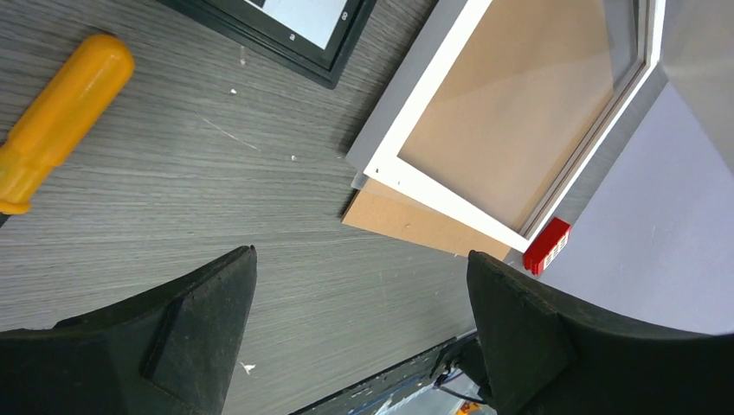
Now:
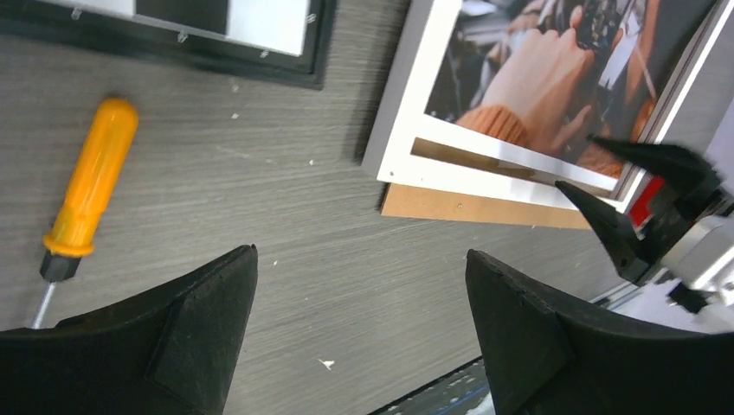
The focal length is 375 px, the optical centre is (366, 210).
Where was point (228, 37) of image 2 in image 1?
[261, 9]
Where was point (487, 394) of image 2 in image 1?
[381, 407]
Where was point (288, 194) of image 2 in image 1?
[261, 186]
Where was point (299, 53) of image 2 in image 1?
[324, 46]
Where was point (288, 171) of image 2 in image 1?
[268, 162]
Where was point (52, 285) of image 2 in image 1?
out of view
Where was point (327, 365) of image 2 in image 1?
[247, 369]
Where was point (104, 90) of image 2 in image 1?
[94, 23]
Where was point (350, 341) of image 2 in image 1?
[277, 345]
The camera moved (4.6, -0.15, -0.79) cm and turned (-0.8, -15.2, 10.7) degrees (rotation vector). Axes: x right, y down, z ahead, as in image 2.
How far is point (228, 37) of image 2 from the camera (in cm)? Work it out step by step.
Same point in image 1: (261, 9)
Lens distortion: small
Corrected for the turn = (261, 9) rotated by (0.8, 15.2, -10.7) degrees = (328, 25)
Shift in x = 328 - 228 = 100 px
Pixels from centre = 328 - 366 = -38 px
Depth = (focal length * move right - pixels from centre * move ahead) / shift = (375 * 4.6 - (-38) * (-0.79)) / 100 = (1725 - 30.02) / 100 = 1694.98 / 100 = 16.9 cm
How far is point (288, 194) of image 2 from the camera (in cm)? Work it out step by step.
Same point in image 1: (261, 186)
Lens distortion: small
Corrected for the turn = (261, 186) rotated by (0.8, 15.2, -10.7) degrees = (360, 192)
Shift in x = 360 - 288 = 72 px
Pixels from centre = 360 - 366 = -6 px
Depth = (focal length * move right - pixels from centre * move ahead) / shift = (375 * 4.6 - (-6) * (-0.79)) / 72 = (1725 - 4.74) / 72 = 1720.26 / 72 = 23.9 cm
